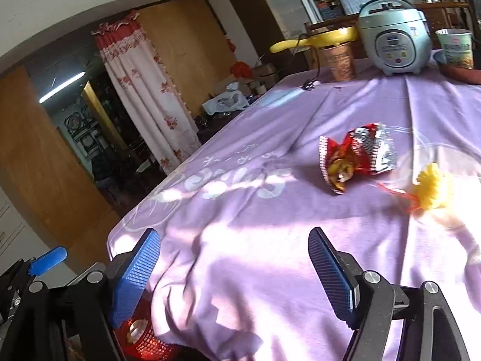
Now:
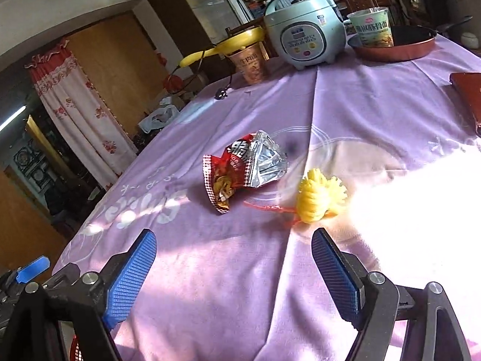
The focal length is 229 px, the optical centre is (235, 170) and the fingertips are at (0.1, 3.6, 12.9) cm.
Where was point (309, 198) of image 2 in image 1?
[434, 186]
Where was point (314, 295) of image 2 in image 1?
[434, 273]
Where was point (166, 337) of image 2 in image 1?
[286, 314]
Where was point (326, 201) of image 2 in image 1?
[443, 192]
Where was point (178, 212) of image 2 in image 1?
[284, 189]
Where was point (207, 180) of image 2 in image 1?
[323, 161]
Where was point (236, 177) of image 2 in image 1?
[359, 161]
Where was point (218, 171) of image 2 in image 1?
[337, 153]
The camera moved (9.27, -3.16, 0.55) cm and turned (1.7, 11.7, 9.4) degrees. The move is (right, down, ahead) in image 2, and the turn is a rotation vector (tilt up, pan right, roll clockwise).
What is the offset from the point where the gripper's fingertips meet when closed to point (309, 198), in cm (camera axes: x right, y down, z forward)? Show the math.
In image 1: (434, 186)
Lens distortion: too large to triangulate
Depth by eye ≈ 18.5 cm
Right of the camera ≈ 6.3 cm
Down from the camera ≈ 2.4 cm
Offset = (right, down, depth) - fingertips = (6.3, 2.4, 18.5) - (0.1, 3.6, 12.9) = (6.2, -1.2, 5.6) cm
Between the fingers? no
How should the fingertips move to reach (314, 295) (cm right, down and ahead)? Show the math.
In image 1: (434, 273)
Lens distortion: too large to triangulate
Depth by eye ≈ 15.1 cm
Right of the camera ≈ 6.2 cm
Down from the camera ≈ 9.7 cm
Offset = (right, down, depth) - fingertips = (6.2, 9.7, 15.1) - (0.1, 3.6, 12.9) = (6.1, 6.1, 2.2) cm
Between the fingers? no
